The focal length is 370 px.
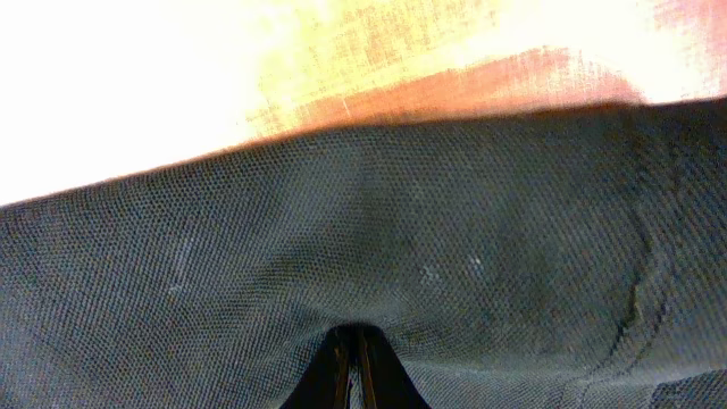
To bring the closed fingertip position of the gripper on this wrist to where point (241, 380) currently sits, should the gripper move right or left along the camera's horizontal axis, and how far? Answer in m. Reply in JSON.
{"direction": "left", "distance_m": 0.031}

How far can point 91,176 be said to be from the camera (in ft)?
0.280

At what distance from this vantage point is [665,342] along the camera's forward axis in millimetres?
91

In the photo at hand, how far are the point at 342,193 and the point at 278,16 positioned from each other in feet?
0.130

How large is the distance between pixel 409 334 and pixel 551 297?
0.036 metres

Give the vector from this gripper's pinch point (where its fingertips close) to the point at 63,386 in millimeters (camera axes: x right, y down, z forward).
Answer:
(-80, 15, 4)

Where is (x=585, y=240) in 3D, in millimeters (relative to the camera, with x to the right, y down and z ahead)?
(53, 9, 85)

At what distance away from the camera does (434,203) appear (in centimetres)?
8.4

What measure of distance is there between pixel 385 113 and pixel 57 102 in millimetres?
72

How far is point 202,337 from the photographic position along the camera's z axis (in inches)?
3.68

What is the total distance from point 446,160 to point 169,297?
0.245ft

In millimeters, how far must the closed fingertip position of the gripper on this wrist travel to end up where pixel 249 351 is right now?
29

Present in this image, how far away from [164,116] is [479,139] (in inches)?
2.77

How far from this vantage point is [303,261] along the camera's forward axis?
3.50 inches

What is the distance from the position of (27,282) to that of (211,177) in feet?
0.180

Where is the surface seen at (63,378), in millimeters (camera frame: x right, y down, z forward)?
(-79, 47, 98)

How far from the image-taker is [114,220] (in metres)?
0.086

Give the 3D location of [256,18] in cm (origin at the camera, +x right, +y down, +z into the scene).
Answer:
(-2.1, -3.7, 7.4)

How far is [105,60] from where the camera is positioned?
0.251 ft

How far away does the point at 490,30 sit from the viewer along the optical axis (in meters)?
0.075

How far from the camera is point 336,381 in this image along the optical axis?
0.064 meters
